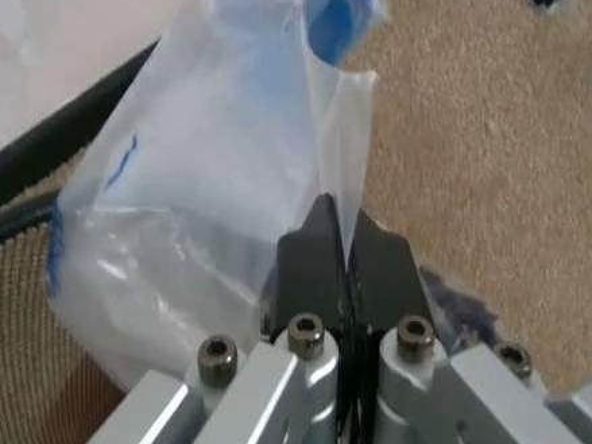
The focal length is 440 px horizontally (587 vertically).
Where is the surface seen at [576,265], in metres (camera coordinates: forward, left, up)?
(0.413, -0.267, -0.031)

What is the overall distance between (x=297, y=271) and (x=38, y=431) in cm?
40.3

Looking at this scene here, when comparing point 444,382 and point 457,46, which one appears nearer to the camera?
point 444,382

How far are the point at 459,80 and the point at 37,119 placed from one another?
42.0cm

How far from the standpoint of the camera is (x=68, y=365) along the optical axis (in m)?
0.413

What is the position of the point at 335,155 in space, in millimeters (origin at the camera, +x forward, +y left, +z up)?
(138, -12, 15)

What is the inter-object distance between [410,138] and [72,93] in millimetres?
332

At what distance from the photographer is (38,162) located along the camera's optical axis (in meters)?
0.432

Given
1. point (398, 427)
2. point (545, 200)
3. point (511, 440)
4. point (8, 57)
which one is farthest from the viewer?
point (545, 200)

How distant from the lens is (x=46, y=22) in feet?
1.134

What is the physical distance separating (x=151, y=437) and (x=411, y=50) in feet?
1.506

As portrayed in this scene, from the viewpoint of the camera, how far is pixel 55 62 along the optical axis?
1.237 feet

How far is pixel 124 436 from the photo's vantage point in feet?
0.230

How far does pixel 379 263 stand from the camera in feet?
0.363

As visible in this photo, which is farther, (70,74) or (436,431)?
(70,74)

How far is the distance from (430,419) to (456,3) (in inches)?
18.72

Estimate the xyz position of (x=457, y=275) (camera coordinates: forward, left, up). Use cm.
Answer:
(41.8, -15.5, -3.9)

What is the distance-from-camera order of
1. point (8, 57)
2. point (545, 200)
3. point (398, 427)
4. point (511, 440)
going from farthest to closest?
1. point (545, 200)
2. point (8, 57)
3. point (398, 427)
4. point (511, 440)

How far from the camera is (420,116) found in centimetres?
45.6

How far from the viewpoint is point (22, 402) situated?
40.8 centimetres

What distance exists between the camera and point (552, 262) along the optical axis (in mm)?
415

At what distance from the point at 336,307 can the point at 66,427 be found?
397 millimetres

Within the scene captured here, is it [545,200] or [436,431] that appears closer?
[436,431]
